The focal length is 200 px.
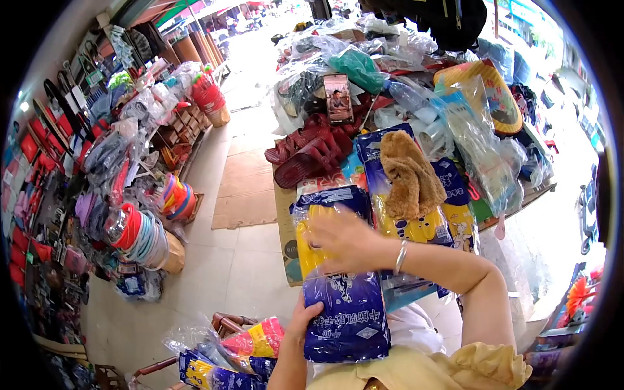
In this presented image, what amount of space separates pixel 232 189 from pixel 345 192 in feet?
4.43

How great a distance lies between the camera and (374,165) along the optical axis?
45.2 centimetres

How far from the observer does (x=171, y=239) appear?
1.27 metres

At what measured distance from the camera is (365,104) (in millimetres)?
575

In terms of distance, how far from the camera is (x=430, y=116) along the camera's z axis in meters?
0.47

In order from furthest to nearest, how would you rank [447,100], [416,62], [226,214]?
[226,214] > [416,62] > [447,100]

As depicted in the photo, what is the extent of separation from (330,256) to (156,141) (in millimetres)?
2186

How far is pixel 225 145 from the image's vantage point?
77.87 inches

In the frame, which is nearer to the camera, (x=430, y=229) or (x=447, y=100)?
(x=430, y=229)

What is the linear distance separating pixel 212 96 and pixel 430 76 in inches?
82.04

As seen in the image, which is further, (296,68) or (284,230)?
(296,68)

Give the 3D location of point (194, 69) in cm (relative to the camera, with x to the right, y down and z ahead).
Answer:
(-127.4, -144.5, 164.5)

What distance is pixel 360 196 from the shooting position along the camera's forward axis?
17.24 inches

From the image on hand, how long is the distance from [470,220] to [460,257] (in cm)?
18.6

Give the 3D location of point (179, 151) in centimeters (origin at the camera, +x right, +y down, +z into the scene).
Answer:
(-134.1, -47.7, 176.5)

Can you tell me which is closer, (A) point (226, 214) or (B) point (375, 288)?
(B) point (375, 288)

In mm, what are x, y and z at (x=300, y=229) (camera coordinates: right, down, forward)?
(-13, 67, 401)

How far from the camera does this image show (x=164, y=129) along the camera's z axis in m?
1.69

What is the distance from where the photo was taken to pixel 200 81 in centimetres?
166.1

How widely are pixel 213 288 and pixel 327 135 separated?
121.1 centimetres

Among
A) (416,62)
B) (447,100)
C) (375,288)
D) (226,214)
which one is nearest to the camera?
(375,288)

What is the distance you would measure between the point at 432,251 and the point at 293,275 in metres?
0.30

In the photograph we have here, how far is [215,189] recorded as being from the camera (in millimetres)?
1663
